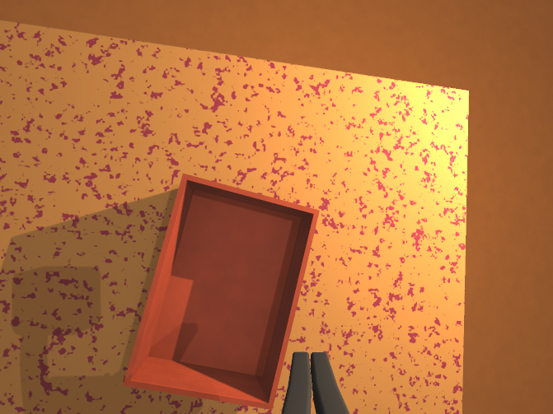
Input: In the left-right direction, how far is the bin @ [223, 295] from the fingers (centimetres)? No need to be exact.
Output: 9 cm to the left.
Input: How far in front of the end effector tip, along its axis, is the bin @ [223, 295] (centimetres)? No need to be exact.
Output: 25 cm.
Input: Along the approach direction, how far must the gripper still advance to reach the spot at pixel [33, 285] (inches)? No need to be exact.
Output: 9 in.
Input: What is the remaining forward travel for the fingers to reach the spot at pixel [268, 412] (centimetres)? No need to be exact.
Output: 21 cm.
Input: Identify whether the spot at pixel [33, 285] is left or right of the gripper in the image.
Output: Left.
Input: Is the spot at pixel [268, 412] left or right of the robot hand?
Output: Left.
